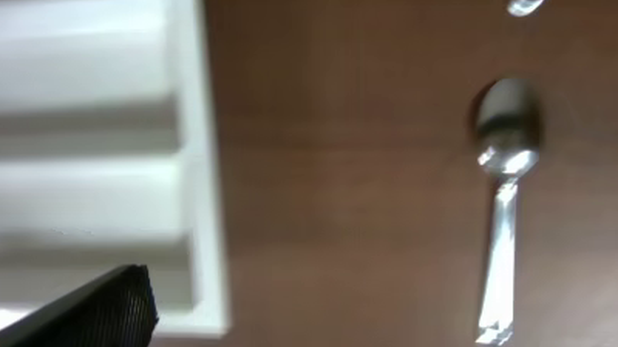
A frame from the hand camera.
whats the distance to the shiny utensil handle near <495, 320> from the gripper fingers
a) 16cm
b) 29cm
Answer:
b)
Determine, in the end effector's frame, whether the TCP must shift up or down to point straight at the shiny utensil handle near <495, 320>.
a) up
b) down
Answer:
b)
